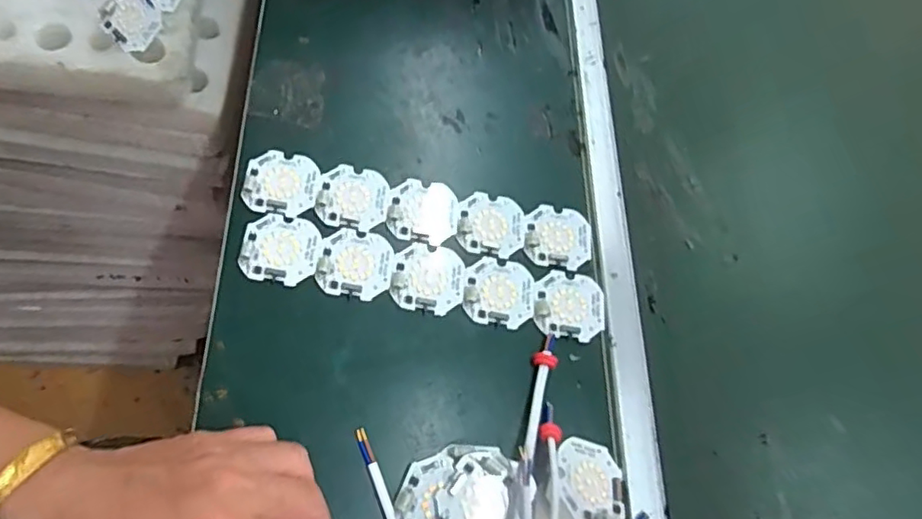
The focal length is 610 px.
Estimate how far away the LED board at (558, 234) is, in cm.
42.0
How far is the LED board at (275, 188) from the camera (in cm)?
39.9
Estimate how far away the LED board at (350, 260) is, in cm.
38.6
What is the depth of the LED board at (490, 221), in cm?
41.6
